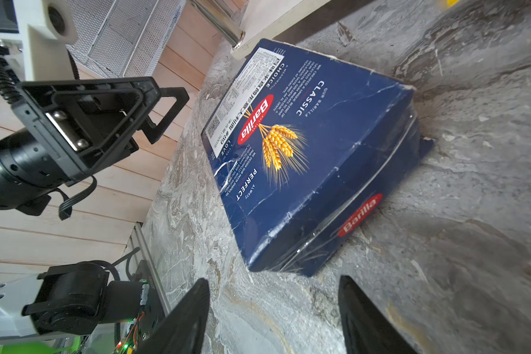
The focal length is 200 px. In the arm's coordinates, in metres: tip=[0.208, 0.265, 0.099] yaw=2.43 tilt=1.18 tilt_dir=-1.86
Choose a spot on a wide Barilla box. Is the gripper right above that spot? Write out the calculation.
Wide Barilla box: at (313, 142)
Going straight down, the gripper lands at: (349, 291)
Error right in the picture ~ 0.026 m (measured in the arm's xy plane; from this camera angle, the point appears left of the landing spot)
Error up in the picture ~ 0.075 m
Picture right, in the arm's axes = (cos(yaw), sin(yaw)) = (cos(2.43), sin(2.43)) = (-0.757, 0.653)
Picture up, in the arm's axes = (-sin(yaw), cos(yaw)) = (-0.653, -0.757)
Move = error right * picture right + error up * picture up = 0.026 * (-0.757, 0.653) + 0.075 * (-0.653, -0.757) = (-0.069, -0.040) m
New position = tip + move = (0.208, 0.265) + (-0.069, -0.040) = (0.139, 0.225) m
Length of the move = sqrt((-0.069)**2 + (-0.040)**2) = 0.080 m
Lined up (within 0.02 m)? 0.080 >= 0.02, so no
